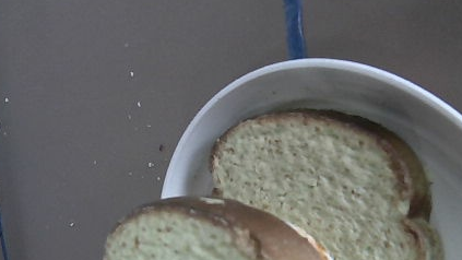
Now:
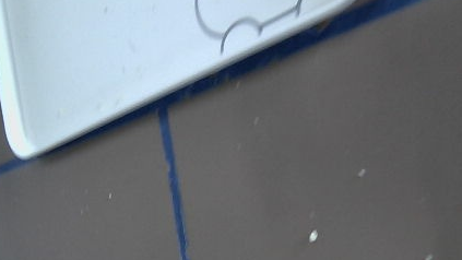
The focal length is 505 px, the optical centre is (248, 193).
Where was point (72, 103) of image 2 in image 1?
out of view
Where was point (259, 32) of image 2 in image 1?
out of view
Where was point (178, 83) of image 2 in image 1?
out of view
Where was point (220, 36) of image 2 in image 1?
out of view
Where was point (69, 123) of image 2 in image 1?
out of view
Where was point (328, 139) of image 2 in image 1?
out of view
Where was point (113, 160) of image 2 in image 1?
out of view
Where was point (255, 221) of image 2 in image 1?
out of view
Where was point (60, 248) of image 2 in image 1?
out of view
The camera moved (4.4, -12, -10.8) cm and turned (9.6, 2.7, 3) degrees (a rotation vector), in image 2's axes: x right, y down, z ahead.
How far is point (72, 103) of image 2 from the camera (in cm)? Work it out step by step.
In image 1: out of view, so can't triangulate
Depth ≈ 41.3 cm
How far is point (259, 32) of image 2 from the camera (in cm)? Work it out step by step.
In image 1: out of view, so can't triangulate
Depth ≈ 28.8 cm
